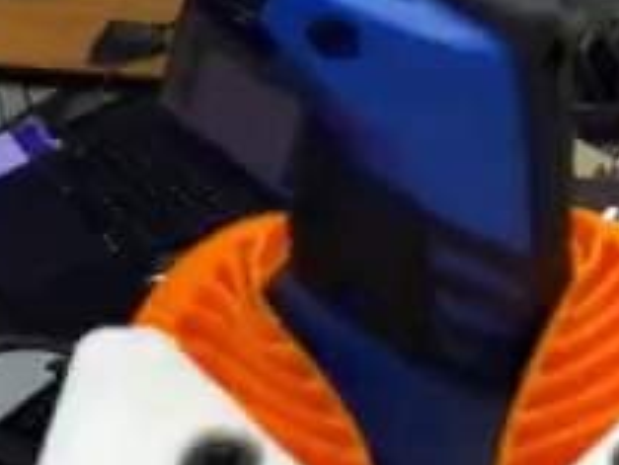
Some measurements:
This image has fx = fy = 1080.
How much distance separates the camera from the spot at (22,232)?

The depth is 103 cm.

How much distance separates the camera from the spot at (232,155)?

The depth is 104 cm.

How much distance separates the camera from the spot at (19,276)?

The depth is 97 cm.

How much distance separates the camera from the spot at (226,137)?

The depth is 105 cm.

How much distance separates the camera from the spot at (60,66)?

The depth is 166 cm.

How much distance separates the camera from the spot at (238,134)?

The depth is 103 cm.

